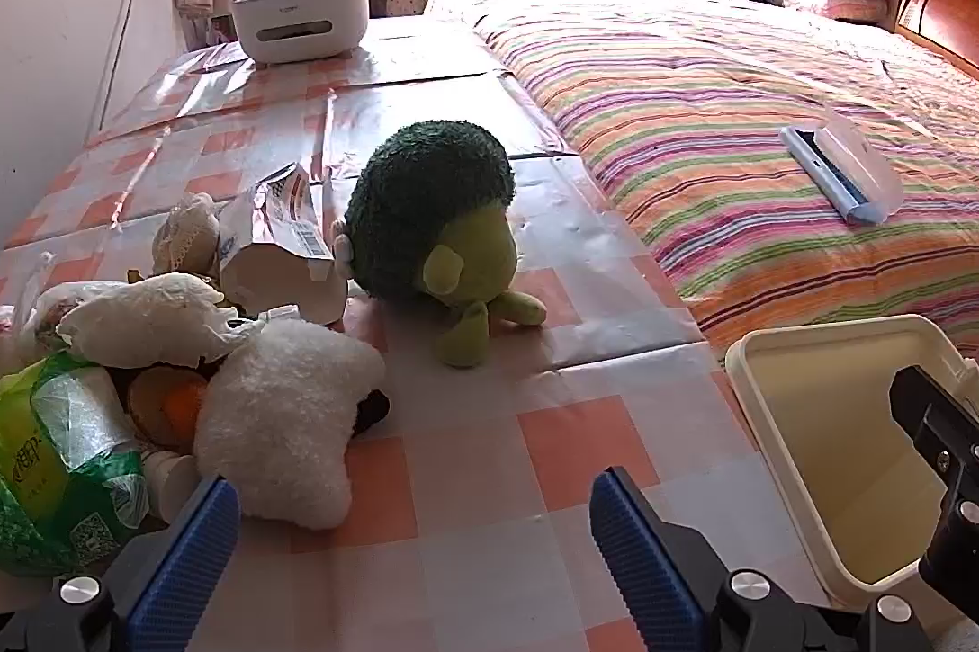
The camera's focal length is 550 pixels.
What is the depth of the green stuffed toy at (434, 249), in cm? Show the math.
True span ≈ 13.2 cm
Opposite edges: (406, 127), (462, 368)
Apparent span = √((462 − 406)² + (368 − 127)²) = 247 px
Depth = focal length × true span / apparent span = 550 × 13.2 / 247 = 29.4 cm
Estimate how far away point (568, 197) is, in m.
0.42
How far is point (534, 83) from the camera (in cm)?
68.9
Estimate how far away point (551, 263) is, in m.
0.36
